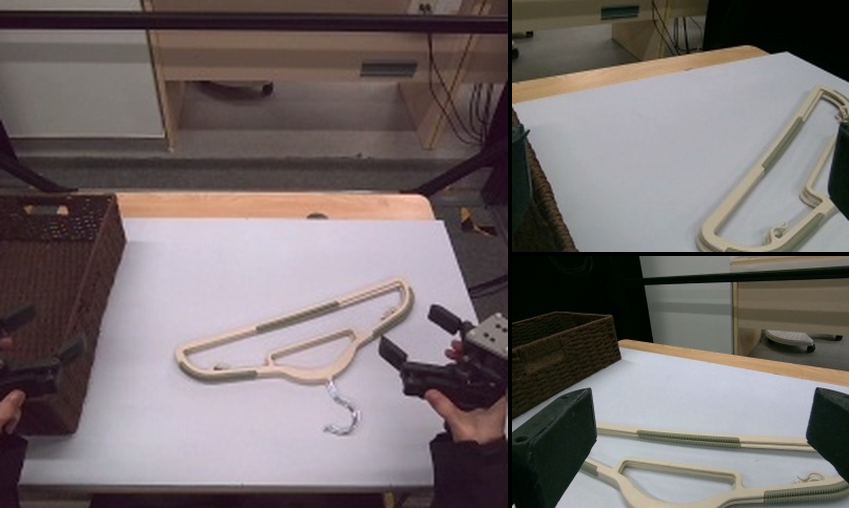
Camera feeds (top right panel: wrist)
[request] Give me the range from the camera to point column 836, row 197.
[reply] 9.7 cm
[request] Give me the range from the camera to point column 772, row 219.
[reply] 34.9 cm
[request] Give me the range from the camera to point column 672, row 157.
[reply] 40.0 cm
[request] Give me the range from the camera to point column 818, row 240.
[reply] 33.6 cm
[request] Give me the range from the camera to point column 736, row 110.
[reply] 51.7 cm
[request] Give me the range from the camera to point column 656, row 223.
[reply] 31.5 cm
